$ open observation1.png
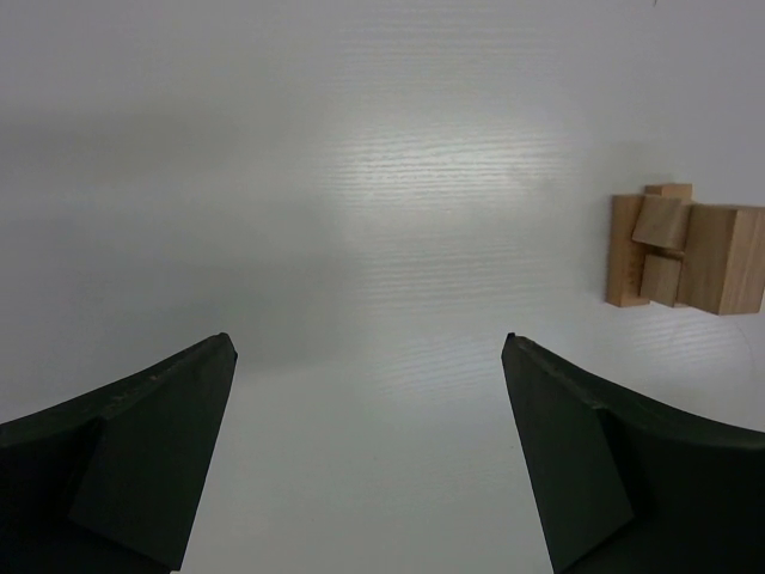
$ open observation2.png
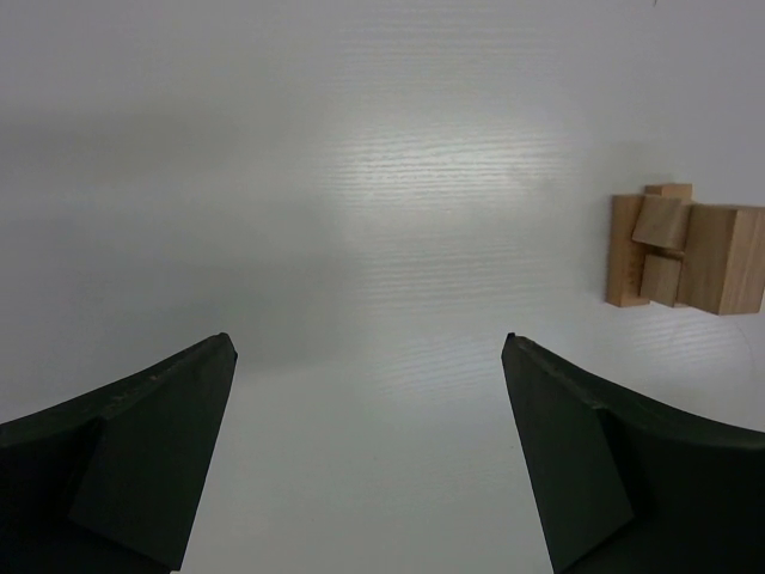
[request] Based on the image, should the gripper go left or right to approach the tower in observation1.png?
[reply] Right.
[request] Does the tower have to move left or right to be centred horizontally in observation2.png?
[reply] Left.
